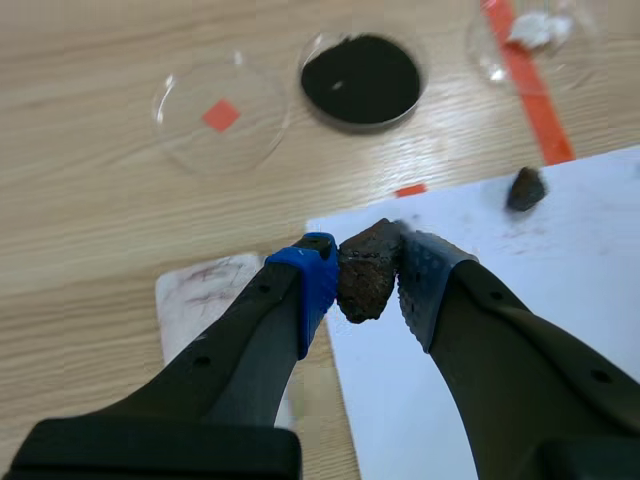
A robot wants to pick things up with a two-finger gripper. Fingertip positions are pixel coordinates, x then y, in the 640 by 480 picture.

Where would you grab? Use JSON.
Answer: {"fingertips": [[497, 167], [548, 218]]}

